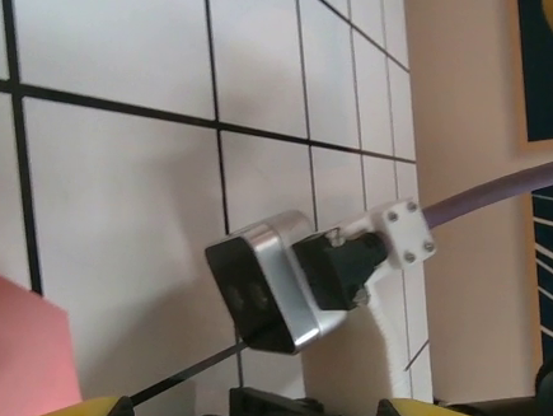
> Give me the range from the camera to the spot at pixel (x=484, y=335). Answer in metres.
0.614 m
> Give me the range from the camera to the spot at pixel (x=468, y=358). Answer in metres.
0.622 m
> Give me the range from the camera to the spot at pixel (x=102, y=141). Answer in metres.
0.164 m
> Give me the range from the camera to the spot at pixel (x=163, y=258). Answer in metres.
0.185 m
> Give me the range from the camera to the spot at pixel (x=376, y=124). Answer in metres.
0.450 m
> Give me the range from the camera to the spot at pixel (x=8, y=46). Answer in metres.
0.136 m
